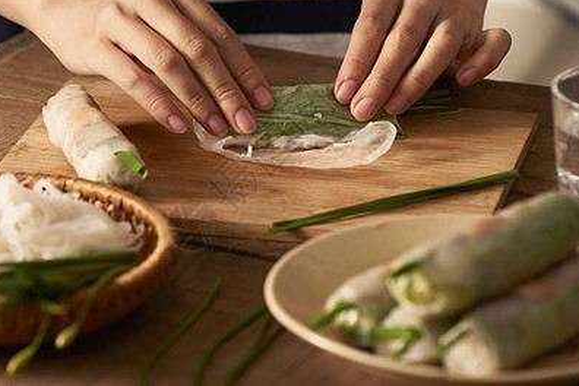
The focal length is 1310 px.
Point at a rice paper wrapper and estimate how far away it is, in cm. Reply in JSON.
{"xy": [306, 133], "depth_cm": 93.9}
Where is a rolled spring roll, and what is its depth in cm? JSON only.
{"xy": [91, 139], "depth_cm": 87.7}
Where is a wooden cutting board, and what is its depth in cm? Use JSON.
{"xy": [285, 187], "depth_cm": 86.6}
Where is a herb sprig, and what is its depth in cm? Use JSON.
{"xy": [383, 205], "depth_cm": 82.7}
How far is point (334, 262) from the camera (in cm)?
70.0
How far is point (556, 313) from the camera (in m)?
0.628
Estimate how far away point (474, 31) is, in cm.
100.9
